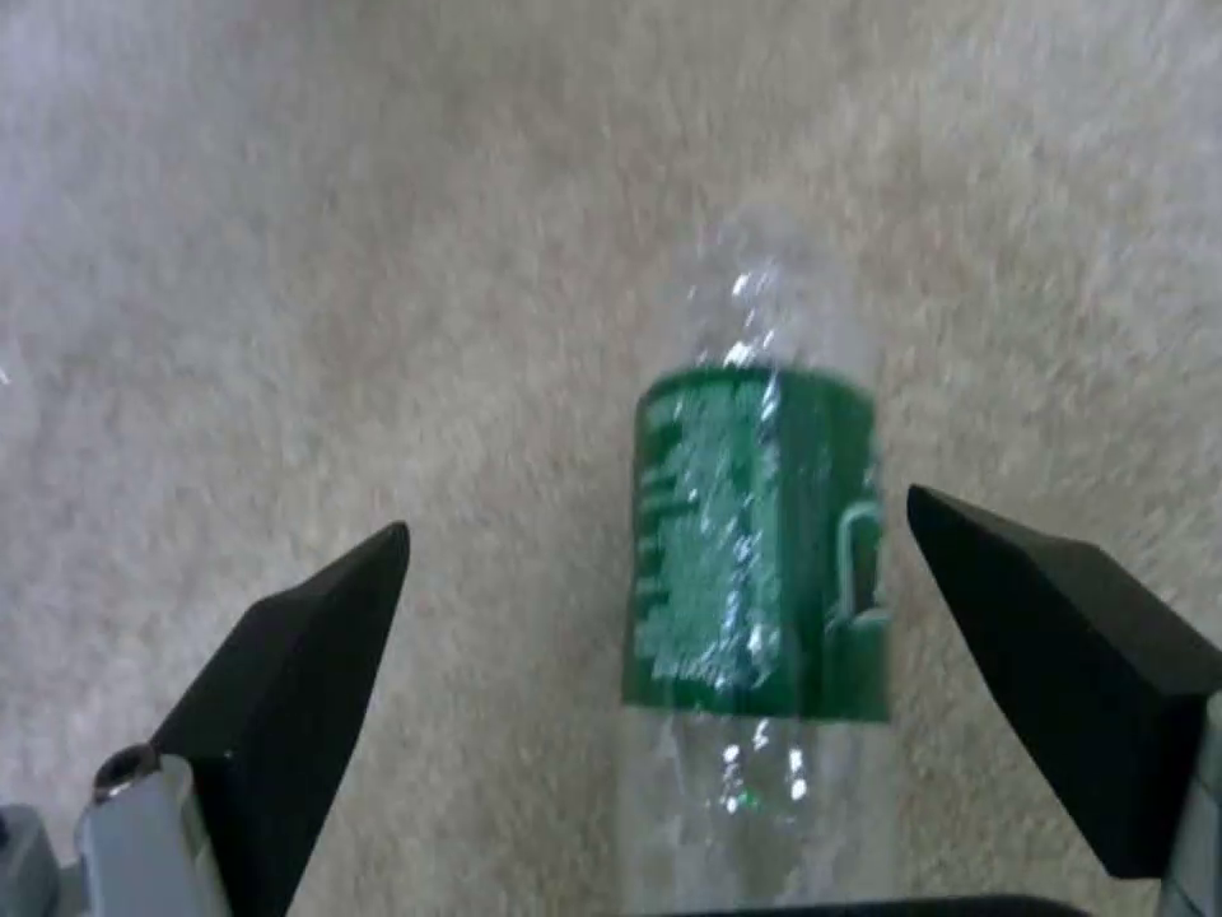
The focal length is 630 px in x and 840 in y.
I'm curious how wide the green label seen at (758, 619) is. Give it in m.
0.049 meters
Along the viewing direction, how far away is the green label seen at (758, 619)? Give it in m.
0.116 meters
